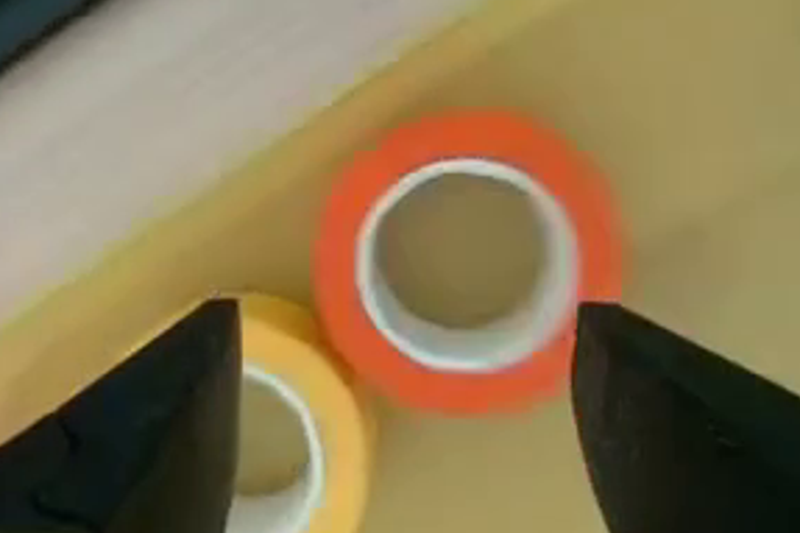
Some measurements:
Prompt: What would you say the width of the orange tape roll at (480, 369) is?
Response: Around 0.059 meters

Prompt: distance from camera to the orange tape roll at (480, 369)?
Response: Around 0.175 meters

